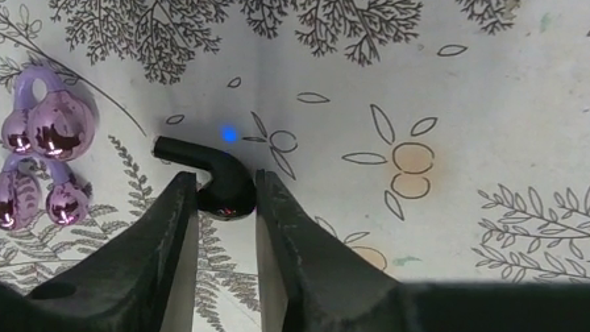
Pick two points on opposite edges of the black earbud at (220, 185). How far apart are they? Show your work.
True size ≈ 2.6 cm
Endpoints: (183, 141), (245, 215)
Size in pixels = sqrt((245 - 183)^2 + (215 - 141)^2) = 97 px
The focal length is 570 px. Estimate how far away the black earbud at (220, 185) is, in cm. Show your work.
Distance = focal length * true size / size in pixels = 570 * 2.6 / 97 = 15.3 cm
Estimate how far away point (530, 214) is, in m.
0.133
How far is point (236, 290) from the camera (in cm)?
17.7
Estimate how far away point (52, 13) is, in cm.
14.9
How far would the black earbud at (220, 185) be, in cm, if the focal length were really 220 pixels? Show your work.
Distance = focal length * true size / size in pixels = 220 * 2.6 / 97 = 5.9 cm
